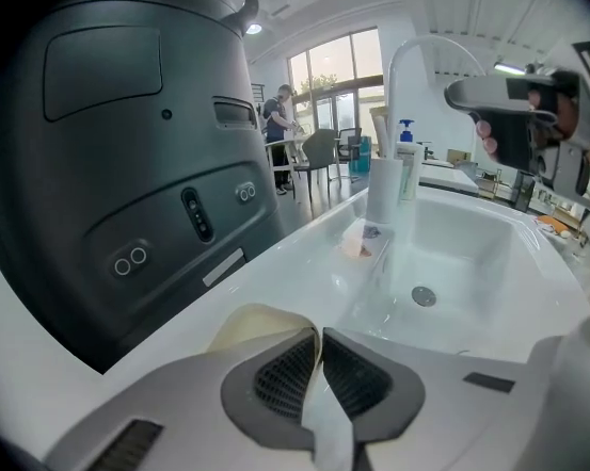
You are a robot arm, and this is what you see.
- Tell me the distance from the viewpoint to the spot at pixel (182, 294). [centimeters] Round it. Return JSON.
- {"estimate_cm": 22}
- Tell me the distance from the viewpoint to the spot at pixel (217, 279). [centimeters] Round it. Return JSON.
- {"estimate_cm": 27}
- Tell me the distance from the viewpoint to the spot at pixel (452, 149). [centimeters] Round it. Return JSON.
- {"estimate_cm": 230}
- Tell me the distance from the viewpoint to the spot at pixel (241, 164). [centimeters] Round it. Return JSON.
- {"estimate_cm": 31}
